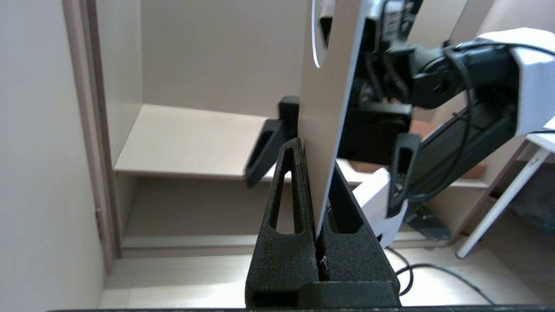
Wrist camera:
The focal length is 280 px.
Determine the distance from the point at (296, 73) to the point at (429, 268). (Unit: cm) A rough figure will do.
Answer: Approximately 98 centimeters.
Could you estimate how far the point at (296, 73) is from the camera? (Unit: cm) A rough figure will do.
Answer: 119 centimeters.
Camera distance of the point at (429, 268)? (Unit: cm) A rough figure will do.
Answer: It's about 115 centimeters away.
